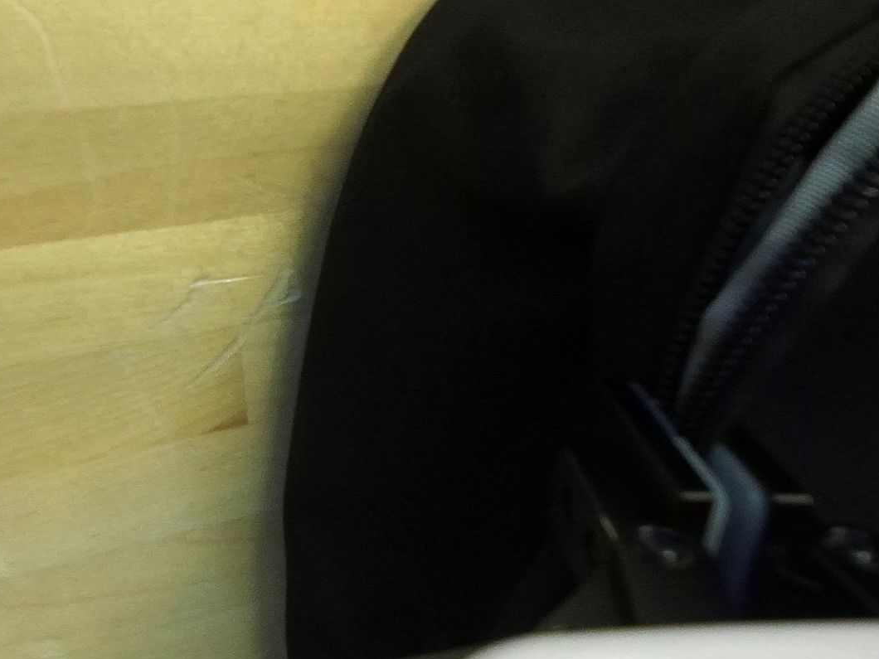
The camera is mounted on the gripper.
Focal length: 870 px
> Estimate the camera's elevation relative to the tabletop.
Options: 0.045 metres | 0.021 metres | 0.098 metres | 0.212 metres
0.212 metres
